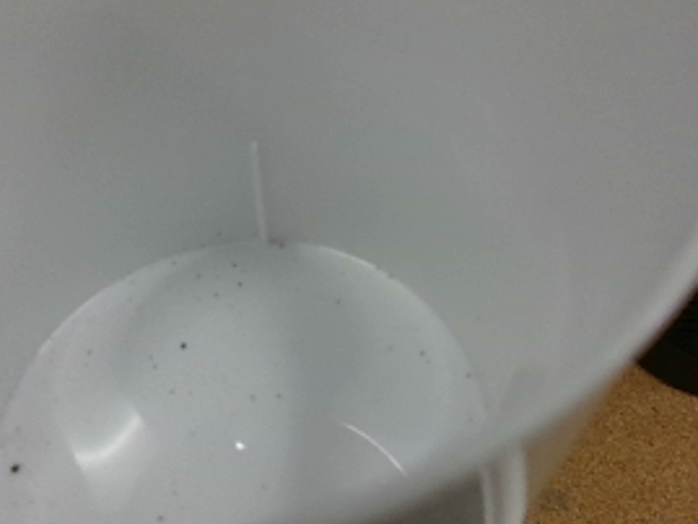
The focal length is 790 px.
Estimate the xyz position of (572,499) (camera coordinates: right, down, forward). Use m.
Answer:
(0.111, 0.118, 0.400)

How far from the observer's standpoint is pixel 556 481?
1.333 feet

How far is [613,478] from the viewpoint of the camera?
1.342ft

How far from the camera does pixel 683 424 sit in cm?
43.2

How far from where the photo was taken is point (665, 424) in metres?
0.43

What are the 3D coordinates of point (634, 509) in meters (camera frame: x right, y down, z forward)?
(0.141, 0.122, 0.399)

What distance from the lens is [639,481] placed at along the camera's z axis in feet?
1.34

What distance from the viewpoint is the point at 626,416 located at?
1.420ft

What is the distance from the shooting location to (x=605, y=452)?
16.46 inches

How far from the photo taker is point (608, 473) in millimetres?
411

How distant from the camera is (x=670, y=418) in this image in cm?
43.3

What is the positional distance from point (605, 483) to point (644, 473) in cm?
2.2

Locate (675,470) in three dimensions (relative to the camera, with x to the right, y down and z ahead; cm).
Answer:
(16.7, 10.7, 41.4)

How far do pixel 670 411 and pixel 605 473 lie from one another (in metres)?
0.06
